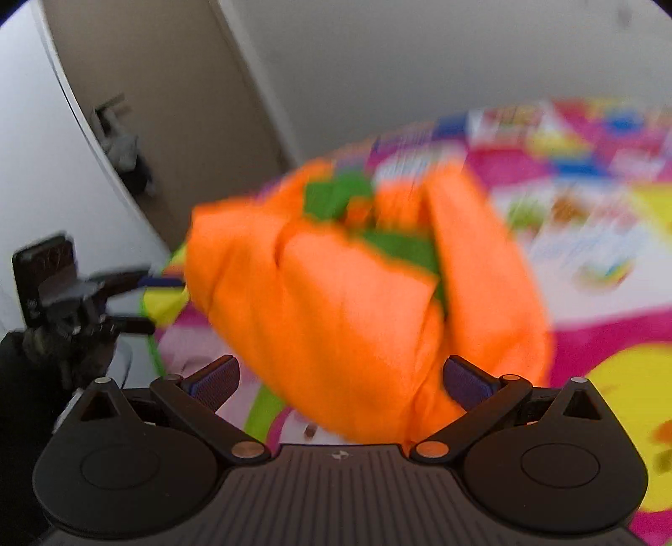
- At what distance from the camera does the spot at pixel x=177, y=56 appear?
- Its depth is about 90.1 cm.
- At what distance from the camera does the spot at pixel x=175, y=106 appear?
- Its depth is about 99.4 cm.
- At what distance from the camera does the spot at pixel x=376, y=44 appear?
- Its depth is about 81.6 cm.
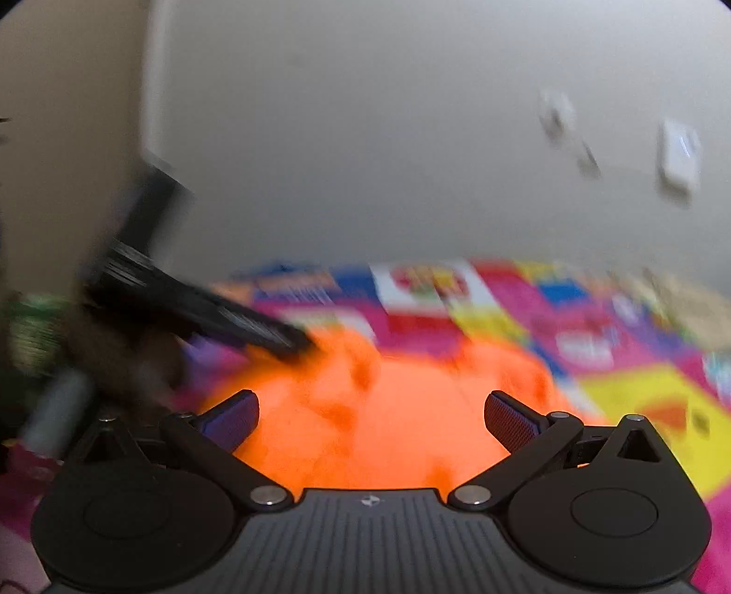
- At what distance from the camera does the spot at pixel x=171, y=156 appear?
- Its depth is about 113.3 cm.
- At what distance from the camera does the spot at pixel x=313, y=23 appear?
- Its depth is about 78.5 cm.
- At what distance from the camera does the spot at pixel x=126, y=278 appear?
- Its depth is about 14.2 cm.
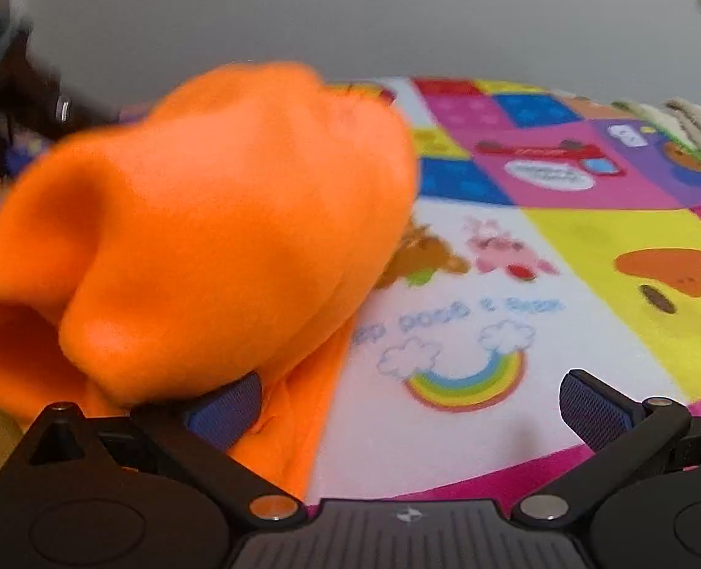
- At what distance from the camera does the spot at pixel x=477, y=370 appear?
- Its depth is about 18.9 cm.
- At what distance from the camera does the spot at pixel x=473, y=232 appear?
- Its depth is about 27.8 cm.
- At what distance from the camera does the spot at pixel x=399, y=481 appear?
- Its depth is about 15.0 cm.
